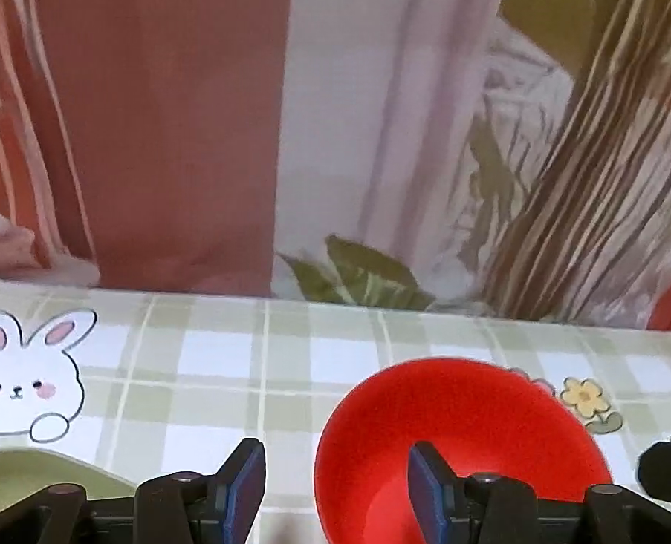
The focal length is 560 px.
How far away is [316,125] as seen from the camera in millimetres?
275

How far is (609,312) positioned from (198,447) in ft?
1.027

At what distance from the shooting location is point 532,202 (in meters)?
0.319

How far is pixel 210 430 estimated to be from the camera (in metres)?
0.246

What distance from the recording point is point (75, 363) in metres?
0.262

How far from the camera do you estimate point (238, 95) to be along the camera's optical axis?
0.844 ft

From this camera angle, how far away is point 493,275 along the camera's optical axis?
0.368 meters

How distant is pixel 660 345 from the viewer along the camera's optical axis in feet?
1.119

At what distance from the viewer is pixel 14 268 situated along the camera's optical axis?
325 mm

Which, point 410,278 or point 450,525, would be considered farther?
point 410,278

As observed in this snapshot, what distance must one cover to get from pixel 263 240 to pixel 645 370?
258mm

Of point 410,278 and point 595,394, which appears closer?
point 595,394

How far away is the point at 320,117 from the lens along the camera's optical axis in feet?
0.890

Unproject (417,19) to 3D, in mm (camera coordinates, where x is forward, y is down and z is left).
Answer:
(233, -116, -37)

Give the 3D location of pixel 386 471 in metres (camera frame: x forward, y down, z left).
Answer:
(0.223, 0.084, -0.022)

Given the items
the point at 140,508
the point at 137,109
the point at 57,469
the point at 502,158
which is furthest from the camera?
the point at 502,158

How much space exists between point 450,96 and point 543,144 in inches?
2.43

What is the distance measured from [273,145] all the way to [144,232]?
100mm

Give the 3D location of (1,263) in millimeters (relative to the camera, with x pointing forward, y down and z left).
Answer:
(320, -9, 220)

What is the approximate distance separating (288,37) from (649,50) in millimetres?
184

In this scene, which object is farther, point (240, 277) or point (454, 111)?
point (240, 277)

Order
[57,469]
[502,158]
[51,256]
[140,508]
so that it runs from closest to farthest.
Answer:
[140,508] < [57,469] < [502,158] < [51,256]

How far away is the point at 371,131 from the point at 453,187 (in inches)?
2.44
